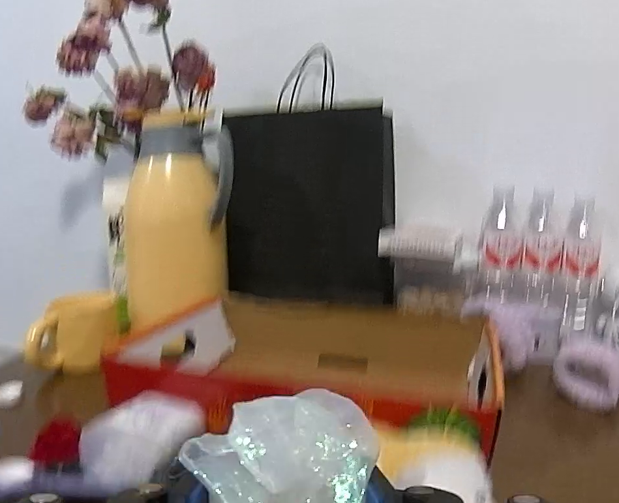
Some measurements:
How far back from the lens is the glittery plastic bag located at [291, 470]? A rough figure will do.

The camera is 4 inches from the glittery plastic bag located at [291, 470].

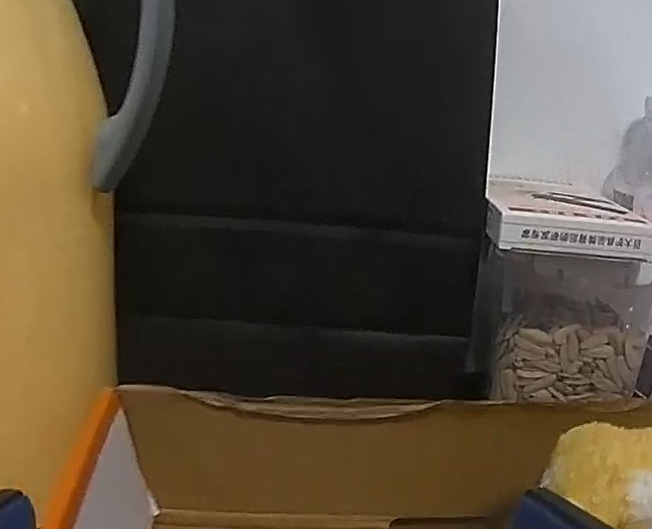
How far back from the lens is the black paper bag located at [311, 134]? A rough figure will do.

The camera is 17 inches from the black paper bag located at [311, 134].

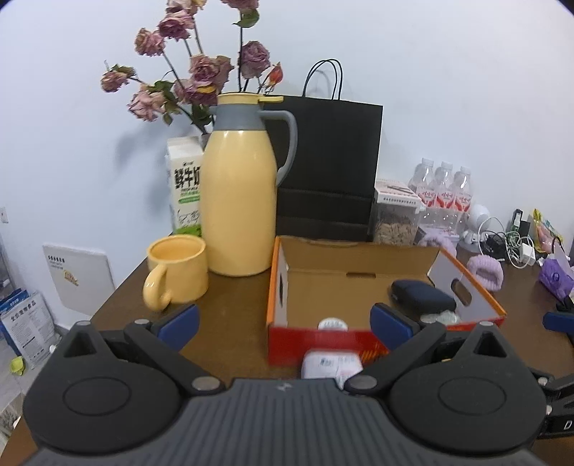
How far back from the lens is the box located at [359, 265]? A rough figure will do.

The camera is 19 inches from the box located at [359, 265].

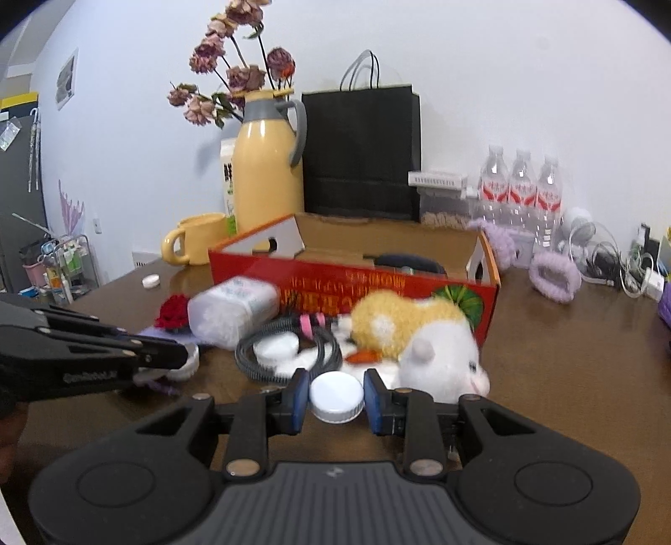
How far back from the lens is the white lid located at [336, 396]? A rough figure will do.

The camera is 5 inches from the white lid located at [336, 396].

